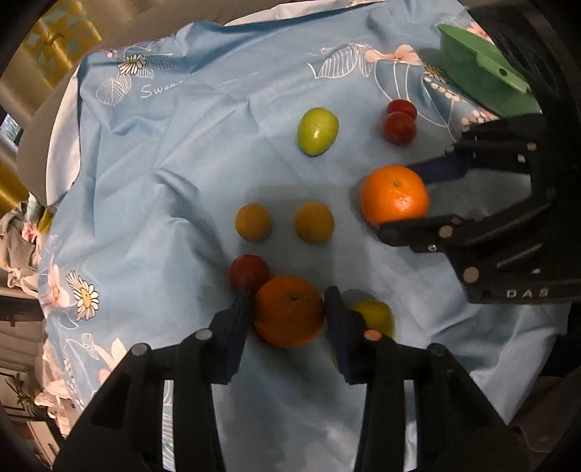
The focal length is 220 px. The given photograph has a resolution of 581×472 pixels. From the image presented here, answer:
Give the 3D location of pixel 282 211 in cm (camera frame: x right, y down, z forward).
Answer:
(-0.6, -1.9, 16.5)

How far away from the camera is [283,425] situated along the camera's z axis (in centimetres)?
10.2

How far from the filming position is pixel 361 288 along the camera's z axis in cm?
13.5

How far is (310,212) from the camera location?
139mm

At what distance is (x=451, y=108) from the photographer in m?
0.149

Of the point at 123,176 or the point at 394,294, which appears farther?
the point at 123,176

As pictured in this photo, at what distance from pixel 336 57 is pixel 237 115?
0.466 ft

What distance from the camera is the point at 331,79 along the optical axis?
0.200 meters

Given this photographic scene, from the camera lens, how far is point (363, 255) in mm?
143

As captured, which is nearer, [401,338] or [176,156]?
[401,338]

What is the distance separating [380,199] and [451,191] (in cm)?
8.6

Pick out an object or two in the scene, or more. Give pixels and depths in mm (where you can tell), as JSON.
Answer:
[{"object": "blue floral cloth", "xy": [181, 163], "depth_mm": 177}, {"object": "bright orange", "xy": [394, 195], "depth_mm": 116}, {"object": "dark orange", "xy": [288, 311], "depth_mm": 105}, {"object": "green bowl", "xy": [483, 76]}]

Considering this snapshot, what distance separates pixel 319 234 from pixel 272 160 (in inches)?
3.38

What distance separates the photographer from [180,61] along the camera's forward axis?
27.5 cm

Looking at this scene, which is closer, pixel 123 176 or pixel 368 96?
pixel 368 96

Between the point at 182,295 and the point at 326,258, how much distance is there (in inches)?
4.08

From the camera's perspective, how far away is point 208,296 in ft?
0.403

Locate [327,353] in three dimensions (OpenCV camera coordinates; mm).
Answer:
(22, 72, 123)
